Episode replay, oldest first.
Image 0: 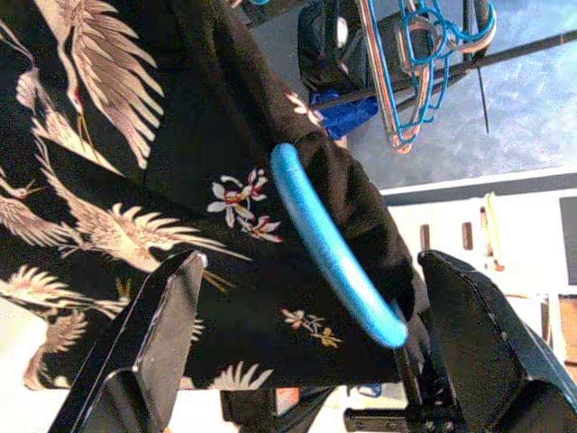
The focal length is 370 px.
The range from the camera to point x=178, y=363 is 85 mm.
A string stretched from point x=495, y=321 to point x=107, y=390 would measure 74 mm.
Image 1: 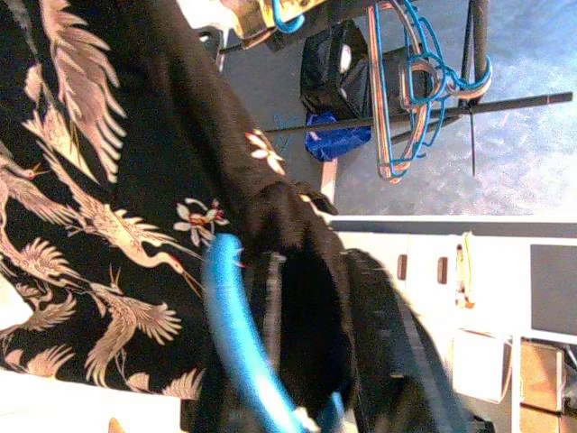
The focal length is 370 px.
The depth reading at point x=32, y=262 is 381 mm.
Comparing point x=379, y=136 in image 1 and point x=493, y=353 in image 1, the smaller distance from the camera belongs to point x=379, y=136 in image 1.
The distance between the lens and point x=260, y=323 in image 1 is 71 mm.
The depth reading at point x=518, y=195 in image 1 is 1411 mm.
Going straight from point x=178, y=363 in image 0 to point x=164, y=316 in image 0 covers 16 mm.
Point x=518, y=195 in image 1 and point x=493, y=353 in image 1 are 640 mm apart.
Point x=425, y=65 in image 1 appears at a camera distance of 626 mm.
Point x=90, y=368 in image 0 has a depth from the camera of 67 mm.
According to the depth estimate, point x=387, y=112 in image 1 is 691 mm from the camera.
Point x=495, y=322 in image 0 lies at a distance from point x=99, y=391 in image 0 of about 75 mm.
